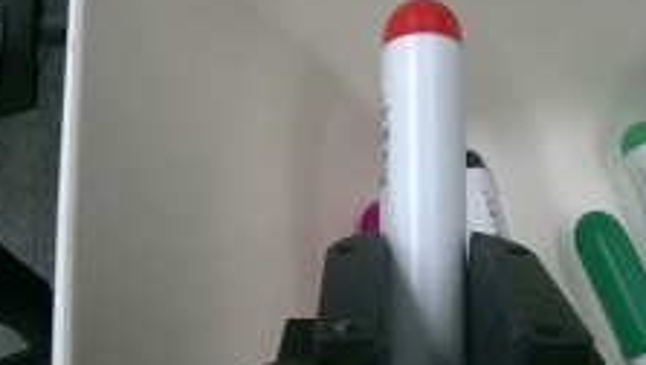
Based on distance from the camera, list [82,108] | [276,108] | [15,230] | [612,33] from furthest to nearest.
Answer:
[15,230]
[612,33]
[276,108]
[82,108]

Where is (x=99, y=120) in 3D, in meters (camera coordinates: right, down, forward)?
(-0.032, -0.009, 0.093)

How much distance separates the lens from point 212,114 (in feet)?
0.429

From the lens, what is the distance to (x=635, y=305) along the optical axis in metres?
0.175

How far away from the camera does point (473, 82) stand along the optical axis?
196mm

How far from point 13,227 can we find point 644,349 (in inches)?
44.52

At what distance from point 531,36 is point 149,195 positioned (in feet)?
0.412

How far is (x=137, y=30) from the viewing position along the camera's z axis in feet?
0.357

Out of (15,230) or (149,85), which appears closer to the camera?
(149,85)

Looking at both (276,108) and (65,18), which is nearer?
(276,108)

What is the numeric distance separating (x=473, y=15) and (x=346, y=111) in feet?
0.151

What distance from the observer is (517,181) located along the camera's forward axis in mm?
211

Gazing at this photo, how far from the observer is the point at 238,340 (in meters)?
0.110

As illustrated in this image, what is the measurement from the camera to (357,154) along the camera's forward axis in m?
0.204

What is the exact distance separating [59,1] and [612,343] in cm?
134.0

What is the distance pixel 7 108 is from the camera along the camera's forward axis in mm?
1202

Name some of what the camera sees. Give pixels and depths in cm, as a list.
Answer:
- red-capped marker (421, 163): 9.9 cm

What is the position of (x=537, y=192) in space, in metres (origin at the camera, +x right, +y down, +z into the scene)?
(0.072, 0.003, 0.207)
